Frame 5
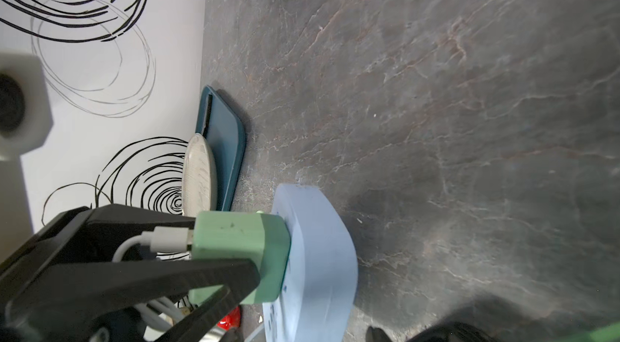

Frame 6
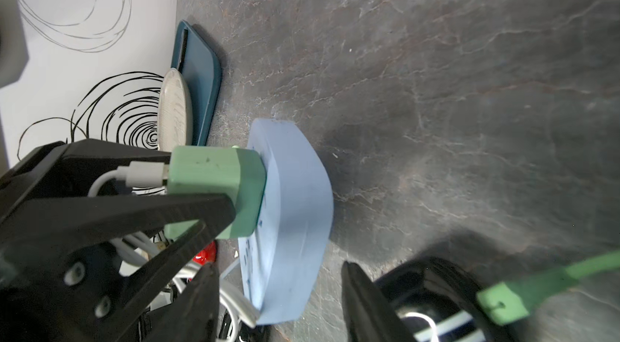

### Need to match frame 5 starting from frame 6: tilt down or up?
up

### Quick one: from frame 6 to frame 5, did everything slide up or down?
down

